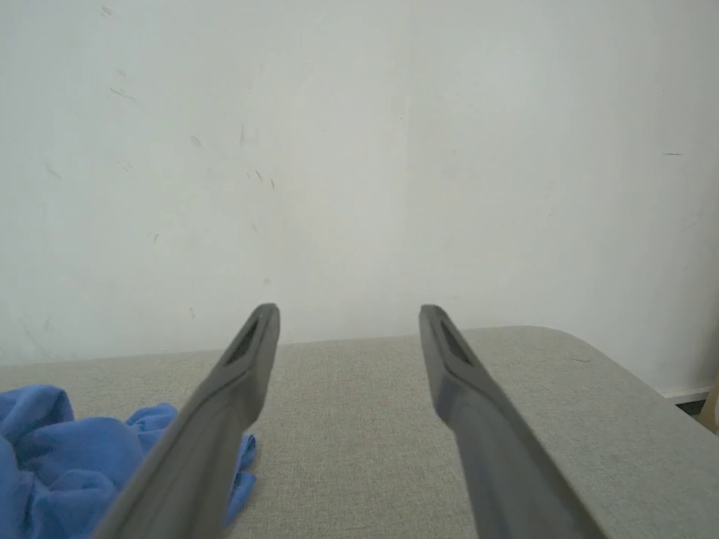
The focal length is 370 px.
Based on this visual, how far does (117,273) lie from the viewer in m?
0.54

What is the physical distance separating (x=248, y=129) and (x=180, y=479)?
19.78 inches

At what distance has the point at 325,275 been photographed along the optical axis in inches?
22.92

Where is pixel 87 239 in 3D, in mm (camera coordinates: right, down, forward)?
(-394, -43, 515)

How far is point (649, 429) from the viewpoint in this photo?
32.5cm

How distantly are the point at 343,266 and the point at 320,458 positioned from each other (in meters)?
0.33

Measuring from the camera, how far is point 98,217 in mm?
507

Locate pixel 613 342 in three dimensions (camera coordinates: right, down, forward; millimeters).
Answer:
(480, 139, 704)

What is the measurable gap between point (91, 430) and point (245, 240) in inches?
14.89

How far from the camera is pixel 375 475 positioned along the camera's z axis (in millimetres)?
274

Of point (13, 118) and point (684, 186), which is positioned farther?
point (684, 186)

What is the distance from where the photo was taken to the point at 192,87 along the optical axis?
0.47 meters

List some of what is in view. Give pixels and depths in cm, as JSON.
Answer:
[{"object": "garment", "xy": [8, 442], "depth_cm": 16.4}]

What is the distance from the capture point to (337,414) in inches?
13.20

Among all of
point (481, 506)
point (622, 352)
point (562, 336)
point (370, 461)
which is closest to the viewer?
point (481, 506)

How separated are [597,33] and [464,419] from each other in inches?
25.36

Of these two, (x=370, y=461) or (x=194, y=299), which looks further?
(x=194, y=299)

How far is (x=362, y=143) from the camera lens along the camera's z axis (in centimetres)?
51.9
